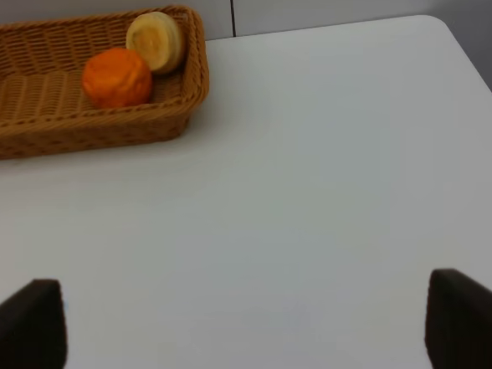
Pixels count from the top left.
Along the gripper's forward direction, how far do the fingertips have left to the tan basket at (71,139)? -> Approximately 394 mm.
is the tan basket more right than the gripper fingers -> Nope.
